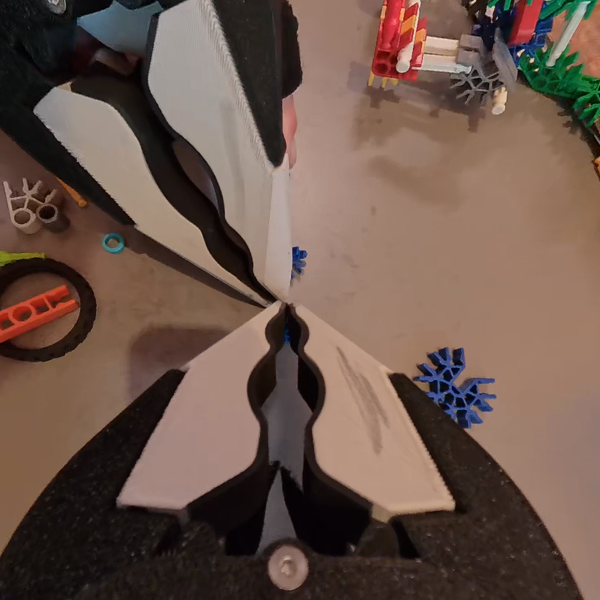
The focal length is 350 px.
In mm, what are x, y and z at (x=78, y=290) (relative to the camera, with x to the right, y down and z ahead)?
(-95, -3, 148)

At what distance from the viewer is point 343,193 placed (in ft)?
0.622

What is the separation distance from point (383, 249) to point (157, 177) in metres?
0.110

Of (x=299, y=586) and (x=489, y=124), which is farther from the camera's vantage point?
(x=489, y=124)

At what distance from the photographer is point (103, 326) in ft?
0.496

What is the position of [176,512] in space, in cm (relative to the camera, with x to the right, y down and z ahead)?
(-2.2, 3.8, 5.8)

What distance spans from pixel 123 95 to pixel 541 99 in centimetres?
23.4

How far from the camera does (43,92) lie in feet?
0.343

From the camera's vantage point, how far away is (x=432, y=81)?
0.220 m

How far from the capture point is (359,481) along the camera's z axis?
0.064 m

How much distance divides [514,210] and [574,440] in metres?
0.122

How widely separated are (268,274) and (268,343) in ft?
0.134

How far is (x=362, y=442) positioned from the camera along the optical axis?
73 millimetres

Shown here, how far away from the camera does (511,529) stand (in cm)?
5.7

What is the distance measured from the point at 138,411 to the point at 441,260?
16.0cm

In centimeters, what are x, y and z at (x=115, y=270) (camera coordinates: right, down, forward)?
(-8.4, -1.2, 16.0)

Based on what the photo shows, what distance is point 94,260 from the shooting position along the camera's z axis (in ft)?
0.525

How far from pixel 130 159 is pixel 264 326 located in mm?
67

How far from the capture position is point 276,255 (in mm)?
137
